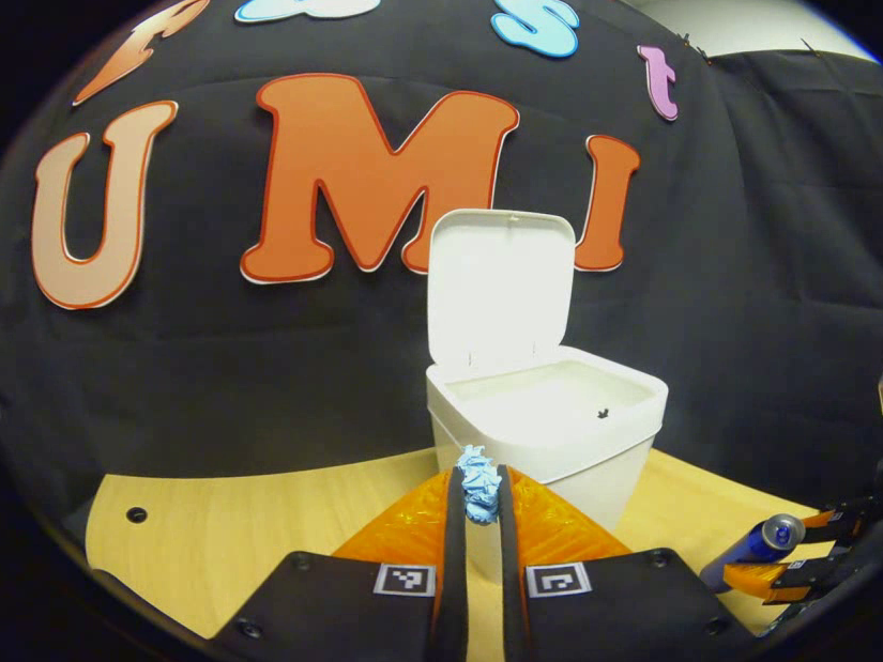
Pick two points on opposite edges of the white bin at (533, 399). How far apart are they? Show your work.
True span ≈ 23.7 cm
Edge pixels: (429, 367), (638, 371)
Span in the image = √((638 - 429)² + (371 - 367)²) = 209 px
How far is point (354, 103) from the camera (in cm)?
32.6
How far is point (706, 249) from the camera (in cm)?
69.5
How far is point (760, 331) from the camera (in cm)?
63.5
